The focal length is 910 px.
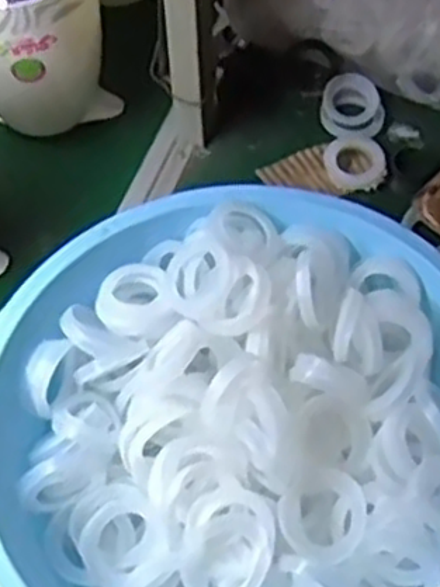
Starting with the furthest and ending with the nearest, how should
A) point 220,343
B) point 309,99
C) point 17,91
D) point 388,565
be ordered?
point 309,99 → point 17,91 → point 220,343 → point 388,565

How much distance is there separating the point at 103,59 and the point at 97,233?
1.034ft

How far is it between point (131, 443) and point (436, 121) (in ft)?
1.669

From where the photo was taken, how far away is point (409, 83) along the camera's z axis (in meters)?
0.942

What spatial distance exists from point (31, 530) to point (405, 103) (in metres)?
0.583

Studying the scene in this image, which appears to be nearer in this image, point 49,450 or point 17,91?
point 49,450

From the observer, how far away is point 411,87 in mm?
944

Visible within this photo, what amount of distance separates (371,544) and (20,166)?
1.879ft

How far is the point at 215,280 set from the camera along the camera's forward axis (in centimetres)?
66.5

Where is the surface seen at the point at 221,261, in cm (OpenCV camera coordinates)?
(0.1, -2.3, 66.2)

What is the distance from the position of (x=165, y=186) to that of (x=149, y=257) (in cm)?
24.0

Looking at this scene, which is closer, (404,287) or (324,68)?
(404,287)

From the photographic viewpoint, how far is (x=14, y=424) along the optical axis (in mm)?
637

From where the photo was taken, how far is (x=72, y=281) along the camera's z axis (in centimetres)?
67.8

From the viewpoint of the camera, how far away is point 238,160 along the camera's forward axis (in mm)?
924

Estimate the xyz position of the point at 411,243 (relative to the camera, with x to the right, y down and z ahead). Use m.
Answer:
(0.146, -0.038, 0.682)

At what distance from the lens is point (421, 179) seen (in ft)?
2.971

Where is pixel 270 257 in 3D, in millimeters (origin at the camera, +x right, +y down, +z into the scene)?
(39, -28, 692)

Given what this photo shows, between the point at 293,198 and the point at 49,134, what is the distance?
1.111 feet

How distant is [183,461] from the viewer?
2.083 ft

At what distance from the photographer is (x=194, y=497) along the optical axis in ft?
2.049

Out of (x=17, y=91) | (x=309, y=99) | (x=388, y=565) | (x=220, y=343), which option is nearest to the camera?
(x=388, y=565)

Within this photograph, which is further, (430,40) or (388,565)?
(430,40)
